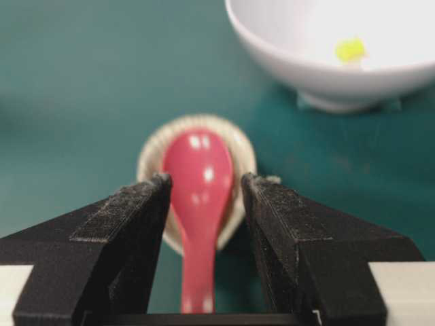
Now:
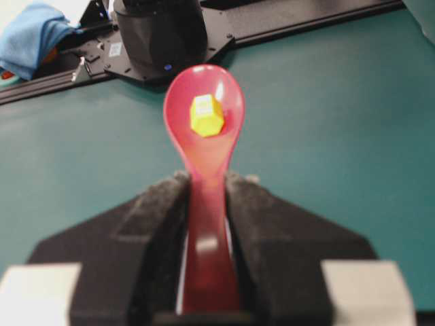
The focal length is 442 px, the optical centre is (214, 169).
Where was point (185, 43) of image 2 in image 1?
out of view
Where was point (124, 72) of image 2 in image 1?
out of view
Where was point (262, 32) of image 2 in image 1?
out of view
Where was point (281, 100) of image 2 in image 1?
out of view
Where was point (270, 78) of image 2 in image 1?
out of view
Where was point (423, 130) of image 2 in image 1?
out of view
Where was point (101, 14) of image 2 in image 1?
out of view
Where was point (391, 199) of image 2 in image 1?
out of view
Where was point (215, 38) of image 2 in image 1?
out of view
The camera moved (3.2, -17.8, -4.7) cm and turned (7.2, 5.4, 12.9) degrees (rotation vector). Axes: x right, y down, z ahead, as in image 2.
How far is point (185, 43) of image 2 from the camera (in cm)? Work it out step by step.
Match in image 1: out of view, so can't triangulate
Depth ≈ 63.8 cm
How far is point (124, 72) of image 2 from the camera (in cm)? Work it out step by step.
Match in image 1: out of view, so can't triangulate
Depth ≈ 66.0 cm
